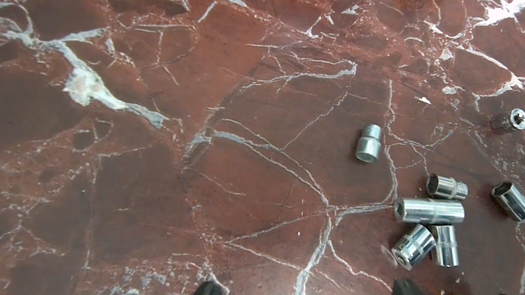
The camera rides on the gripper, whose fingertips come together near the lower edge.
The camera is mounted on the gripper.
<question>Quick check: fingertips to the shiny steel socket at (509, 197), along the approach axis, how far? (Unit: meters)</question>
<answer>0.115 meters.</answer>
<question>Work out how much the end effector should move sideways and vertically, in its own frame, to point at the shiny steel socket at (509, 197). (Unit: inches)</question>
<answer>6.2 inches right, 2.3 inches down.</answer>
